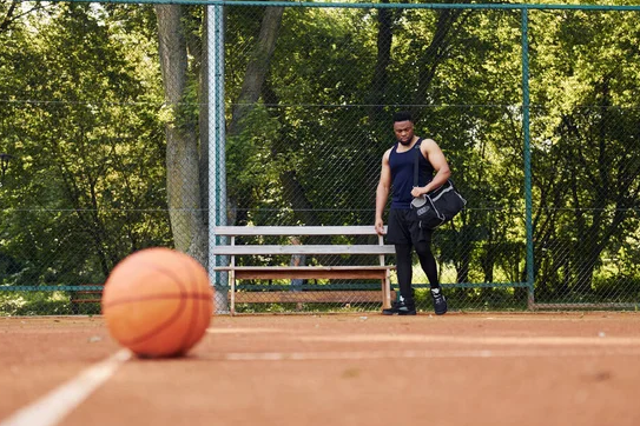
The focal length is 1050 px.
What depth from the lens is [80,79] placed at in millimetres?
14845

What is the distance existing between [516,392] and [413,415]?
2.59ft

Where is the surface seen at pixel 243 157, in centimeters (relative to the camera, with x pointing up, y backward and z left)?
(65, -1217, 89)

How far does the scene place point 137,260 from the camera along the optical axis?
17.6 ft

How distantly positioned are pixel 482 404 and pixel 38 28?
13248 millimetres

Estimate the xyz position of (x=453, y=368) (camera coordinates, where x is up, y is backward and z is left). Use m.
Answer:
(-0.74, -5.01, -0.63)

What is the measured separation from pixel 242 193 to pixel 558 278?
17.1 ft

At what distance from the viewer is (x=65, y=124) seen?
14.2 m

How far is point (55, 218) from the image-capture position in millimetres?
15146

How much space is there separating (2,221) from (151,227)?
382cm

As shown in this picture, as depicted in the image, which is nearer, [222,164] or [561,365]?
[561,365]

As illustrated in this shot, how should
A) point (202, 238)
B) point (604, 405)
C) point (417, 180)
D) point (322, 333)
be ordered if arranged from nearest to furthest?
point (604, 405) → point (322, 333) → point (417, 180) → point (202, 238)

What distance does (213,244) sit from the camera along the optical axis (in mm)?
11695

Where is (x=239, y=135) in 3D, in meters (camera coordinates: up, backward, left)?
(0.90, -12.27, 0.94)

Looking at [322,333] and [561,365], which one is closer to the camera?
[561,365]

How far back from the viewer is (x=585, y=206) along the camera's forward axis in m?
15.8

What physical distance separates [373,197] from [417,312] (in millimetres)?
1479

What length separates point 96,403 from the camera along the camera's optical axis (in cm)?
371

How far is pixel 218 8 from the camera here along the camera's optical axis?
12.0 meters

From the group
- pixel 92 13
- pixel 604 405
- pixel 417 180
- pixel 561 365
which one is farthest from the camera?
pixel 92 13

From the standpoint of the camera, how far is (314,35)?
13750 millimetres

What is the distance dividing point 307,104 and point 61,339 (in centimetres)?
581

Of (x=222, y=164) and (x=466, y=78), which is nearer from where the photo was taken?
(x=222, y=164)
